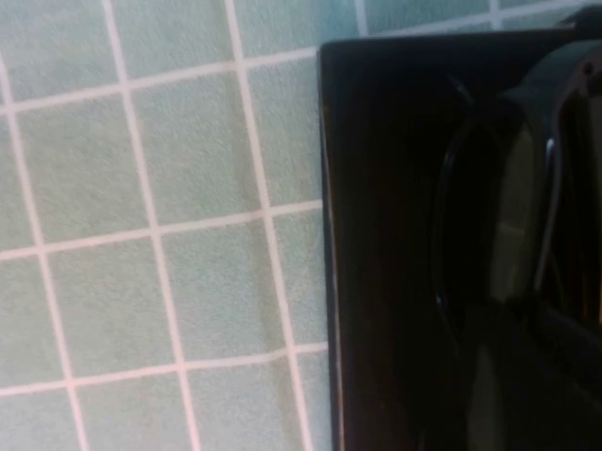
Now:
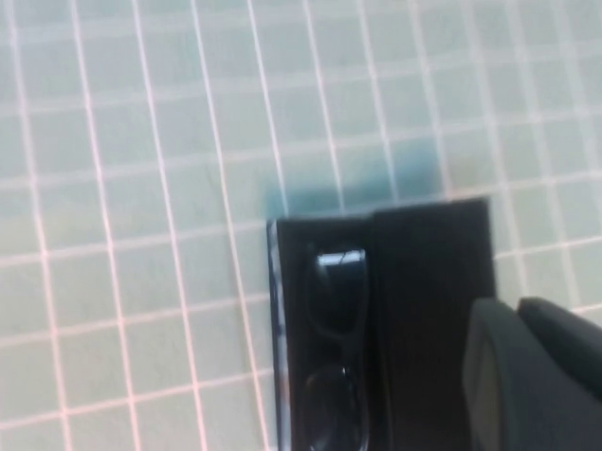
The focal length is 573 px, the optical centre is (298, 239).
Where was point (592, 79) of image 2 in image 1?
out of view
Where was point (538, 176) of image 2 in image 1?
out of view
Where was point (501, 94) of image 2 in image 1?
out of view
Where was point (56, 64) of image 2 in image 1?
out of view
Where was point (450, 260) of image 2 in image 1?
out of view
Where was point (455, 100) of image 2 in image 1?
out of view
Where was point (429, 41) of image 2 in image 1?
out of view
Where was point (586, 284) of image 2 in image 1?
out of view
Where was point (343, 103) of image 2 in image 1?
out of view
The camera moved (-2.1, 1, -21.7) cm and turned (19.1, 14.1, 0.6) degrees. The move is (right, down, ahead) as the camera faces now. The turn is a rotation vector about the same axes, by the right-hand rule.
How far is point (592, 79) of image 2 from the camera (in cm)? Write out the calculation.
In image 1: out of view, so can't triangulate
Depth ~ 49.2 cm
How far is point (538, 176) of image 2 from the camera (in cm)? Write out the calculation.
In image 1: out of view, so can't triangulate
Depth ~ 46.8 cm
